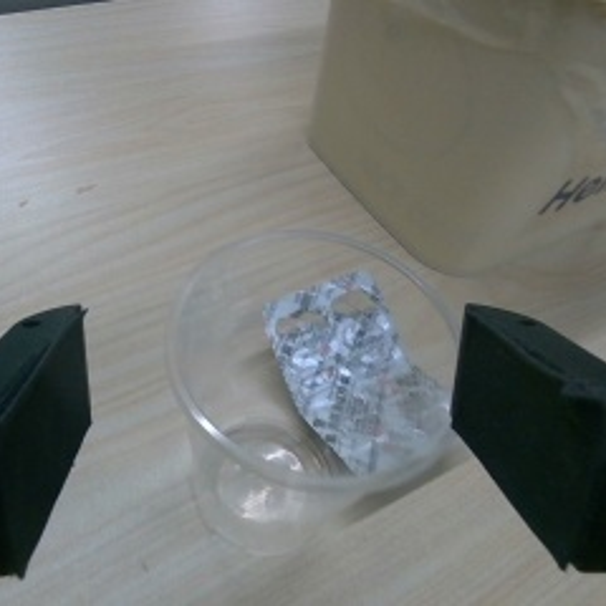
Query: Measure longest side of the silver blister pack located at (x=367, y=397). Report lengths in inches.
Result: My estimate is 3.4 inches.
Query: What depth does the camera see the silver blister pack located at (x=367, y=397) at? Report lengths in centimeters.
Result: I'd estimate 22.4 centimeters.
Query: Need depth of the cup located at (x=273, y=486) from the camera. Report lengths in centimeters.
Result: Looks like 20.1 centimeters.
